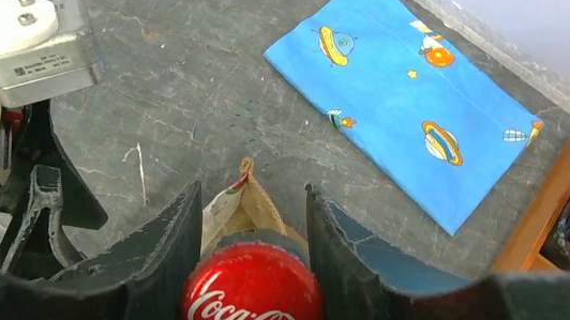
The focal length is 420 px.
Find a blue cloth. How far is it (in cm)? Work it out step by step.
Position in the image: (391, 84)
Endpoints: (319, 11), (497, 180)
Apparent span = √((497 − 319)² + (180 − 11)²) = 245 px
True span ≈ 28.2 cm
Depth = focal length × true span ÷ apparent span = 420 × 28.2 ÷ 245 = 48.3 cm
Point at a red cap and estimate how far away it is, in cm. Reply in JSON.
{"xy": [253, 314], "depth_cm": 8.8}
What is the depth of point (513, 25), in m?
0.469
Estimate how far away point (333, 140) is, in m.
0.467
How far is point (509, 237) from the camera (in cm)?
44.6
